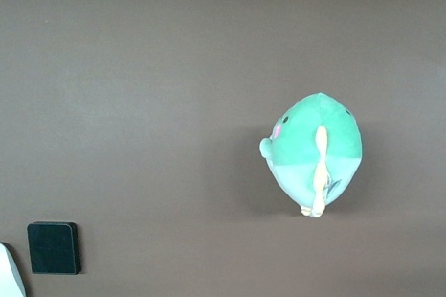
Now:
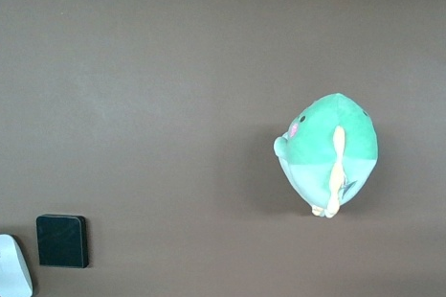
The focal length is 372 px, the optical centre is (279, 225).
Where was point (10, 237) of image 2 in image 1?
[1, 245]
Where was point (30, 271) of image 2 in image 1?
[23, 279]
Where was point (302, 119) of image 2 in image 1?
[286, 119]
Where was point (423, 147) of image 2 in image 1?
[411, 144]
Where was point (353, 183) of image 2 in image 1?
[337, 182]
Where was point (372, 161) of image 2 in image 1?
[356, 159]
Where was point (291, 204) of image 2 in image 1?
[281, 204]
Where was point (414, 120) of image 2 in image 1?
[401, 117]
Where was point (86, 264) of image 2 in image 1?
[79, 271]
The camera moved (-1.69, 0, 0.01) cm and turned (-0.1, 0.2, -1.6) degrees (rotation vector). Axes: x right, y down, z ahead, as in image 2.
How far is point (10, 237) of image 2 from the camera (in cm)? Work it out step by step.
Match in image 1: (1, 245)
Lens distortion: too large to triangulate
Depth ≈ 58.2 cm
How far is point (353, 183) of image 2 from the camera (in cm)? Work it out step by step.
Match in image 1: (337, 182)
Lens distortion: small
Without the rotation = (337, 182) rotated by (0.1, -0.2, 1.6) degrees = (337, 183)
Parallax in x = 337 - 353 = -16 px
Pixels from centre = 337 - 279 = 58 px
Depth = (focal length × move right - pixels from centre × move ahead) / parallax = (372 × (-1.69) - 58 × 0.01) / (-16) = (-628.68 - 0.58) / (-16) = -629.26 / (-16) = 39.3 cm
